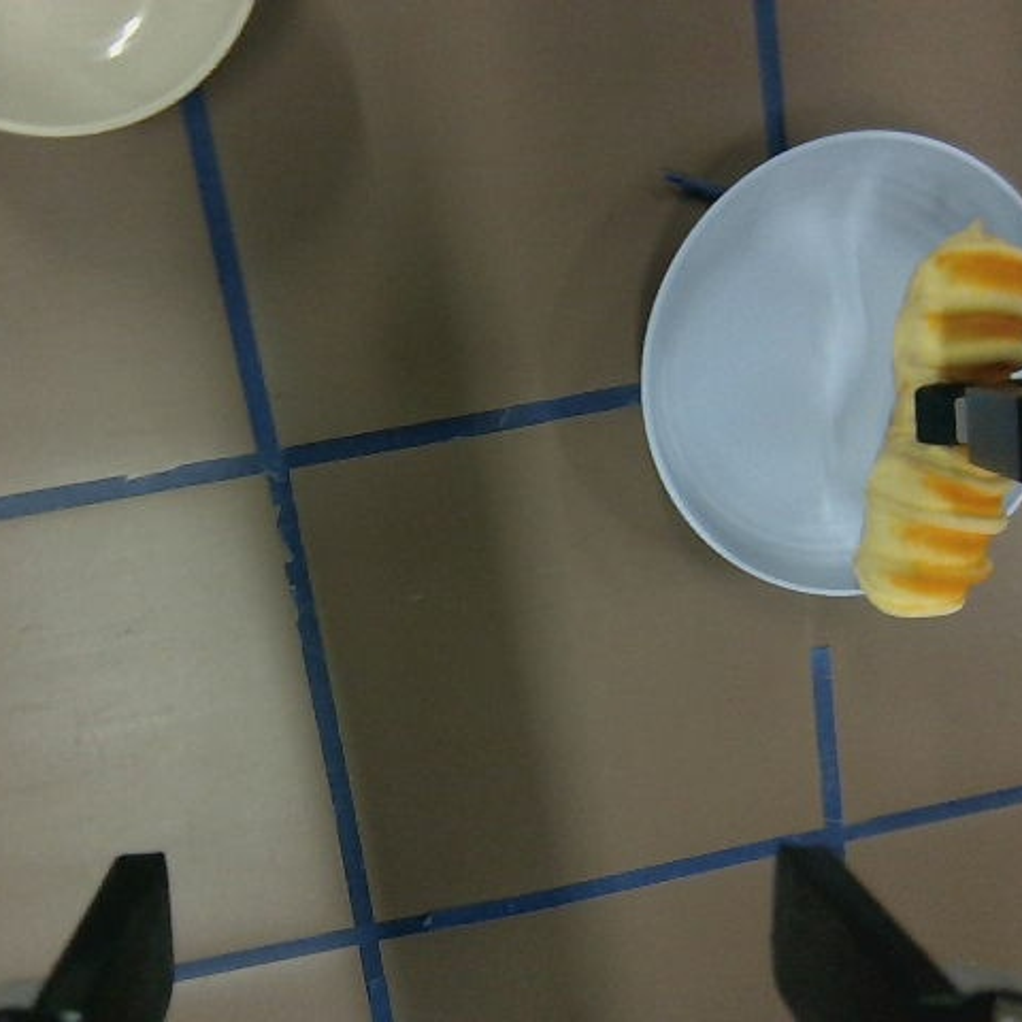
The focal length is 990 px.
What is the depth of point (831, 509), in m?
0.460
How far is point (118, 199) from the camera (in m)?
0.405
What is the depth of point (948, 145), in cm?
41.1
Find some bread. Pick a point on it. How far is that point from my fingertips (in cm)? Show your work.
Where the fingertips would meet: pixel (465, 869), depth ≈ 16.0 cm
Bread: pixel (967, 324), depth ≈ 35.2 cm
Ahead = object depth − fingertip depth = 35.2 − 16.0 = 19.2 cm
Right of the fingertips ≈ 19.4 cm
Down from the fingertips ≈ -12.5 cm
Straight-line distance = √(ahead² + right² + down²) = √(19.2² + 19.4² + (-12.5)²) = 30.0 cm
